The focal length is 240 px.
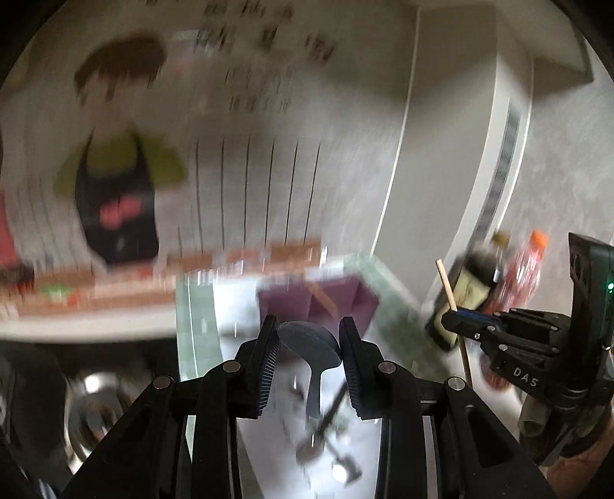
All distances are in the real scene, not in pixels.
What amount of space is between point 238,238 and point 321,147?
21.9cm

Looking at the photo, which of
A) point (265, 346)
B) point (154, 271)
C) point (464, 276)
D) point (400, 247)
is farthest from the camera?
point (400, 247)

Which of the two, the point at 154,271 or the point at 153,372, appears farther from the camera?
the point at 154,271

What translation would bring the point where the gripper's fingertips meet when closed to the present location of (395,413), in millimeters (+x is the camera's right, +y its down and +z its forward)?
(26, 11, -75)

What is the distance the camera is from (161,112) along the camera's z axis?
241 millimetres

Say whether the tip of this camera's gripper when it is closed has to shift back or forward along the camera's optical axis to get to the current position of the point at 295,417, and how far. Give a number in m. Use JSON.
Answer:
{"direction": "forward", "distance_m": 0.156}

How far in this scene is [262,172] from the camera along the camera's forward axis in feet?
1.19

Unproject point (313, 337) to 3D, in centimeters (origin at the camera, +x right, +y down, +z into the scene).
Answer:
(0.3, 3.7, 10.8)

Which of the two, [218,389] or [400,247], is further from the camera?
[400,247]

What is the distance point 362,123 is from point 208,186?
29.0 centimetres

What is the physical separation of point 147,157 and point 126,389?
360 mm

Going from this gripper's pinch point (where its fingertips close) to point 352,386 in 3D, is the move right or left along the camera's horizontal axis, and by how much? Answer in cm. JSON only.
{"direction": "right", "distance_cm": 1.8}

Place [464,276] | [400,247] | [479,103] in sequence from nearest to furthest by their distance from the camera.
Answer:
[479,103]
[464,276]
[400,247]

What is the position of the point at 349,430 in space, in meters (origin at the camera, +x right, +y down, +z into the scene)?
(0.061, 0.248, 0.274)

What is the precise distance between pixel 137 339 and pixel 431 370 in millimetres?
551

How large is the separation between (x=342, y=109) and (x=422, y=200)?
223 millimetres

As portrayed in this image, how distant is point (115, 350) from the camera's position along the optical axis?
296mm

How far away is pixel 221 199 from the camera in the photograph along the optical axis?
0.36 m

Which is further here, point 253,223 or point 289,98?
point 253,223

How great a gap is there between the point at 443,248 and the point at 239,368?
1.310 feet

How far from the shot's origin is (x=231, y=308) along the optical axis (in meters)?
0.42

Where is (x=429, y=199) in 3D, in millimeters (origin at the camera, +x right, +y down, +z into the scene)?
(224, -110, 385)

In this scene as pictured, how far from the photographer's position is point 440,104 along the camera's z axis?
301mm

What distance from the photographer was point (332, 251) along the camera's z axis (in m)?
0.52

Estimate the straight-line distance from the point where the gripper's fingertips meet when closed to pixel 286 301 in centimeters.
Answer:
25.2

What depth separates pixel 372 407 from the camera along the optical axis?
0.07 meters

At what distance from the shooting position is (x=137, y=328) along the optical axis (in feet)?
1.16
